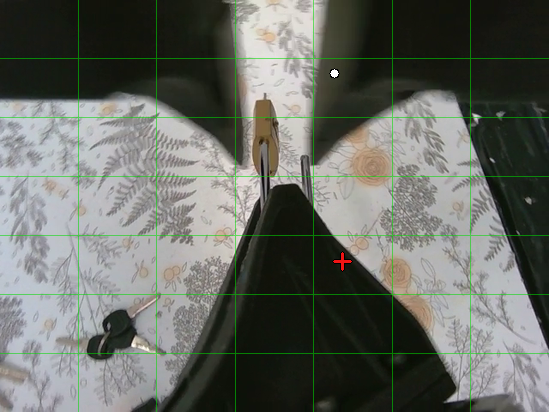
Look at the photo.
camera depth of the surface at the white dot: 0.07 m.
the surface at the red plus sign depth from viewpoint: 0.12 m.
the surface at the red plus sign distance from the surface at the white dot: 0.07 m.
